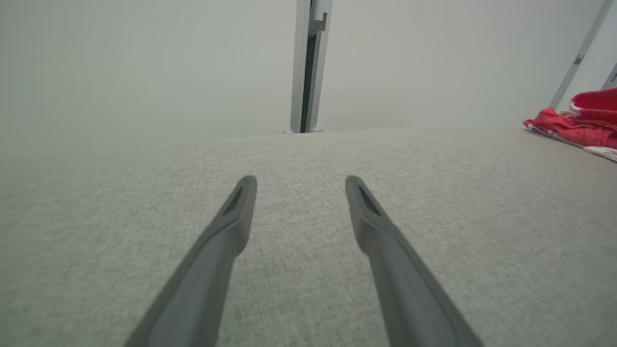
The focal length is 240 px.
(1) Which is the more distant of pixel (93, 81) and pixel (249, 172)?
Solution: pixel (93, 81)
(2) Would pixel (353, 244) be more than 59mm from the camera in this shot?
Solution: yep
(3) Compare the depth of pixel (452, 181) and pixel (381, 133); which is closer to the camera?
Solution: pixel (452, 181)
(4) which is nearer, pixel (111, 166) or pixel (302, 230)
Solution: pixel (302, 230)
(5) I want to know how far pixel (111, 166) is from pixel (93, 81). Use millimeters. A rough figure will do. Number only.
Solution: 369
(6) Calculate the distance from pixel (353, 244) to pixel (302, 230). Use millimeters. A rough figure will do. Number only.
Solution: 29
